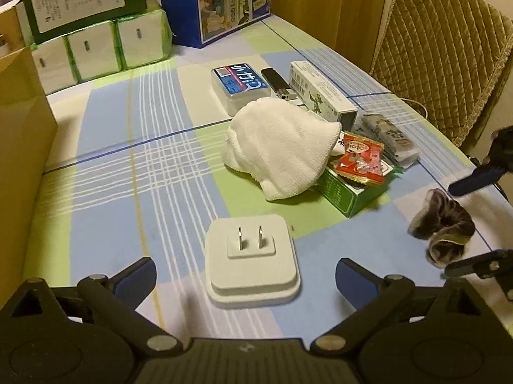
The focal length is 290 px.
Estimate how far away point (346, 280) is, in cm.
12.2
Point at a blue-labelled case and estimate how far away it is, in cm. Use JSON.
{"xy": [241, 85], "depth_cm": 33.6}
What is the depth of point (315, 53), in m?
0.48
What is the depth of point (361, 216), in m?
0.24
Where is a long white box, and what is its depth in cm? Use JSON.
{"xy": [322, 95], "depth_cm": 31.7}
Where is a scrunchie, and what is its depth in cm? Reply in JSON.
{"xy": [442, 222], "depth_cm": 20.6}
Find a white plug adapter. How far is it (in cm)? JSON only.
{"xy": [253, 260], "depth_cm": 19.3}
